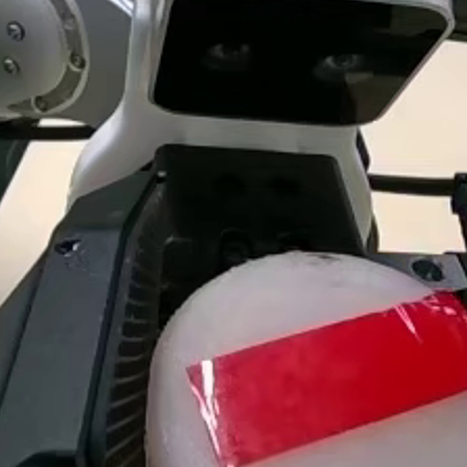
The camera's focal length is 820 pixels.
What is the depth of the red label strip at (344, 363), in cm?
7.7
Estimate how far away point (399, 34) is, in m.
0.117
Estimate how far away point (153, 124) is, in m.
0.143
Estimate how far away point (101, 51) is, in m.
0.231
